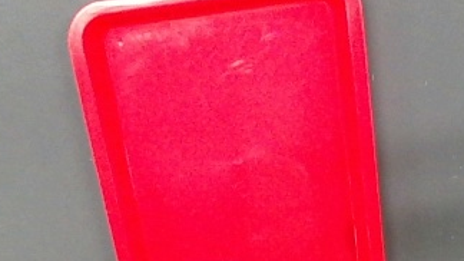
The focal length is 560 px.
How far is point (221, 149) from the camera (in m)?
0.551
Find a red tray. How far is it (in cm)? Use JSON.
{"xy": [228, 136], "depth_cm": 54.8}
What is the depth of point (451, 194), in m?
0.565
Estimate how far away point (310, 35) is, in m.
0.522
